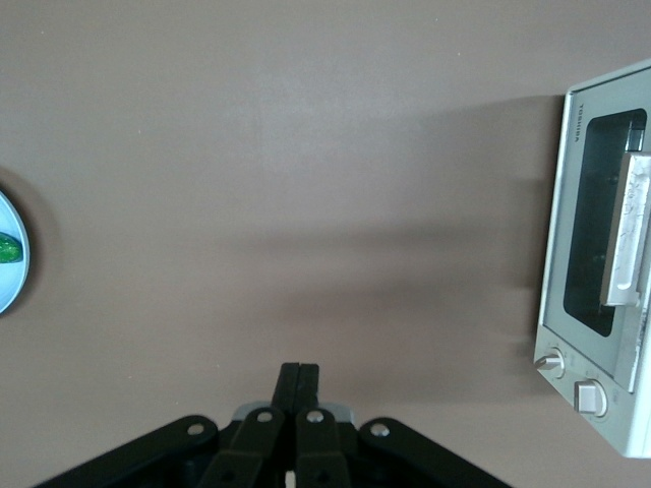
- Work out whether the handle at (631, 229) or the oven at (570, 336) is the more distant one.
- The oven
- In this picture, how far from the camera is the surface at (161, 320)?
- 21.9 in
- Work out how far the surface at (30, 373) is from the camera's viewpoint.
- 22.5 in
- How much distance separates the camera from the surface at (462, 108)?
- 19.6 in
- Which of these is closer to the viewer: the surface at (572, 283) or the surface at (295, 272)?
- The surface at (572, 283)
